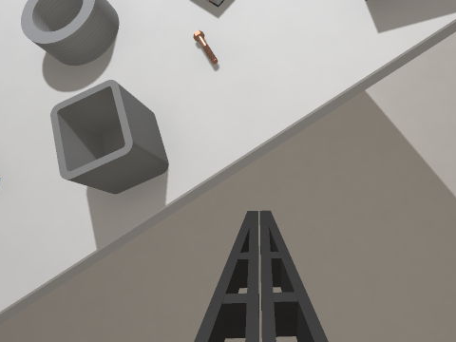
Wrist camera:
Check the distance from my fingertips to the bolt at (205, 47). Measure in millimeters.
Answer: ~332 millimeters
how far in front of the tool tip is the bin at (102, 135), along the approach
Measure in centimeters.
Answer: ~28.0 centimeters
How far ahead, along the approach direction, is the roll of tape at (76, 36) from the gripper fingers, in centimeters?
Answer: ~33.7 centimeters
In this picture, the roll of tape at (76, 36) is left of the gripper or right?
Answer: Left
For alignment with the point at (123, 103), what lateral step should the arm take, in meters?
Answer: 0.137 meters to the left
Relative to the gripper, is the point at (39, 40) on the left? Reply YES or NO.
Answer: YES
